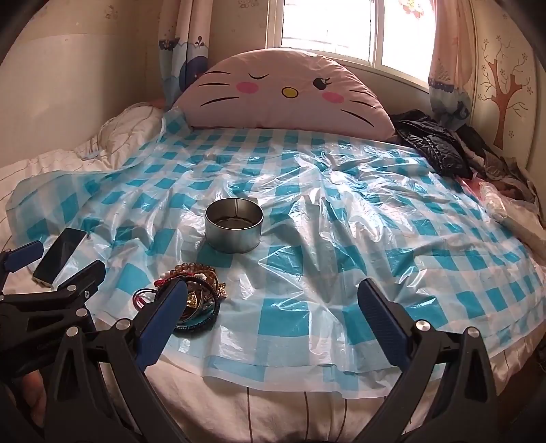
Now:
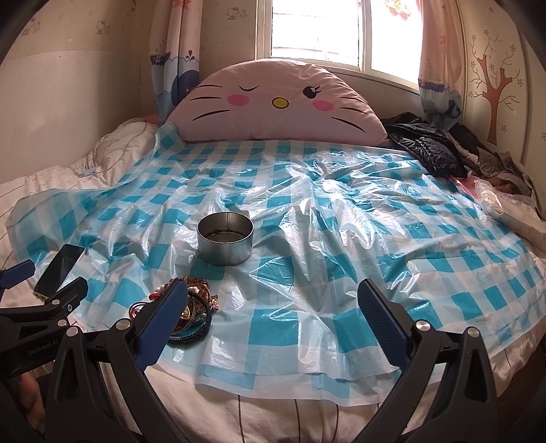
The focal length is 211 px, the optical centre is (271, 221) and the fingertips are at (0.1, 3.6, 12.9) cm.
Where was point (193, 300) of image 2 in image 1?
[200, 288]
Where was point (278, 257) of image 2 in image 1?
[287, 246]
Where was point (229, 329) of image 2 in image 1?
[238, 318]
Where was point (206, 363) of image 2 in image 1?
[214, 354]
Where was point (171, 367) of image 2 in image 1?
[178, 358]
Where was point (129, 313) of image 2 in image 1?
[132, 301]
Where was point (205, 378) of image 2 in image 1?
[213, 369]
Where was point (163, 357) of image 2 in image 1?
[168, 347]
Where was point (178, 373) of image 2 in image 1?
[185, 365]
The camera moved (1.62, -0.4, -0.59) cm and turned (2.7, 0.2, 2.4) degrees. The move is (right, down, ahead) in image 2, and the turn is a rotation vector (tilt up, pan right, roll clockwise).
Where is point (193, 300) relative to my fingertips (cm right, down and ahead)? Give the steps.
Same point in image 1: (200, 288)
Lens distortion: too large to triangulate
Depth ≈ 24.8 cm
Right of the camera ≈ -10.2 cm
Down from the camera ≈ 10.3 cm
From the fingertips = (right, down, depth) - fingertips = (-10.2, 10.3, 24.8) - (0.1, 3.6, 12.9) = (-10.3, 6.7, 11.9) cm
Would closing now pinch that exact spot? no
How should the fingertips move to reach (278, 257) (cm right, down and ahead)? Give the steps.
Same point in image 1: (287, 246)
Lens distortion: small
Without the rotation = (287, 246) rotated by (-2.7, -0.2, -2.4) degrees = (288, 255)
Shift in x = 288 - 278 = 10 px
Pixels from centre = 288 - 271 = 17 px
Depth = (focal length * move right - pixels from centre * move ahead) / shift = (211 * 1.62 - 17 * (-0.59)) / 10 = (341.82 - (-10.03)) / 10 = 351.85 / 10 = 35.2 cm
Right of the camera = (x - centre x) * depth / focal length = (278 - 271) * 35.2 / 211 = 1.2 cm
Down from the camera = (y - centre y) * depth / focal length = (257 - 221) * 35.2 / 211 = 6.0 cm
From the fingertips = (right, down, depth) - fingertips = (1.2, 6.0, 35.2) - (0.1, 3.6, 12.9) = (1.1, 2.4, 22.3) cm
Would closing now pinch that exact spot? no
